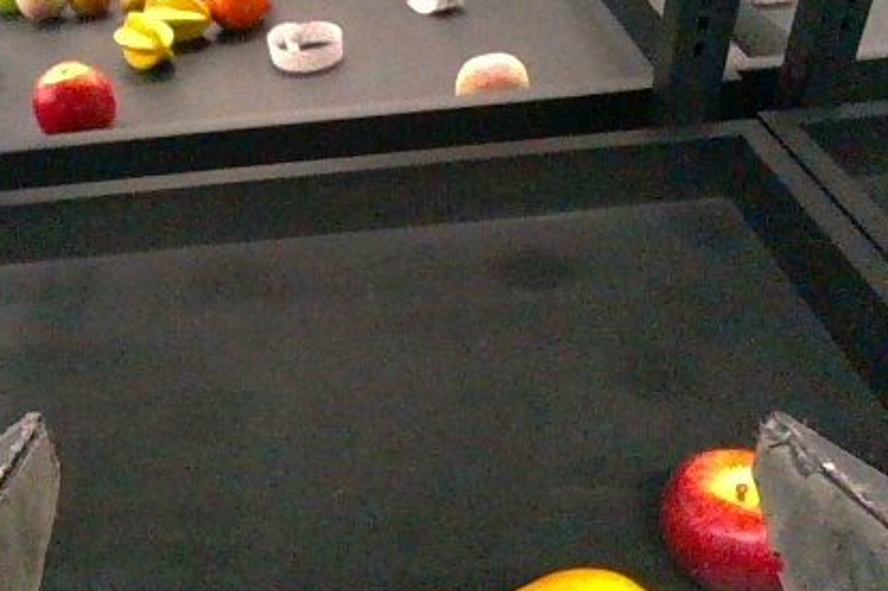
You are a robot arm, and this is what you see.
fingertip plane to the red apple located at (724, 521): 24.9 cm.
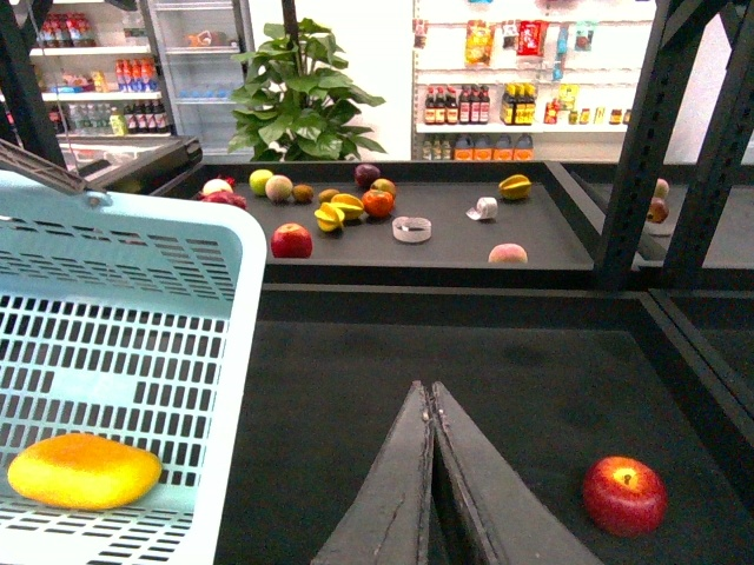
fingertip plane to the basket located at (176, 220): 24.5 cm.
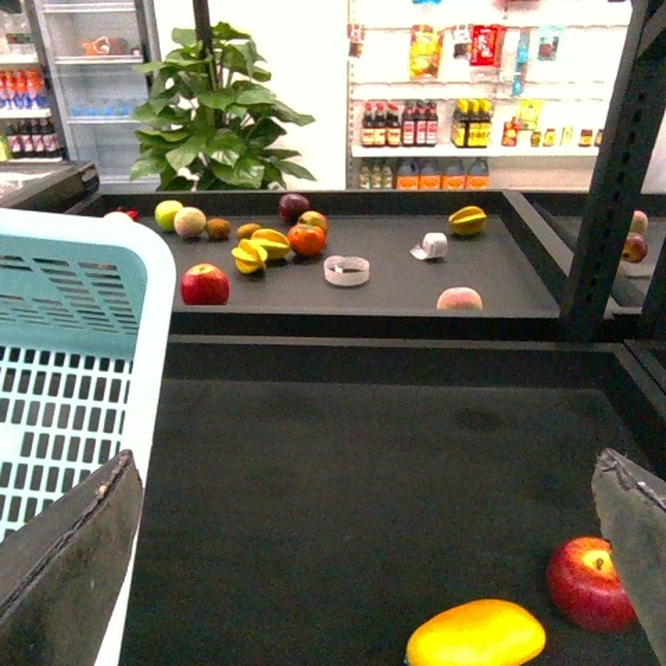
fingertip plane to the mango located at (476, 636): 19.7 cm.
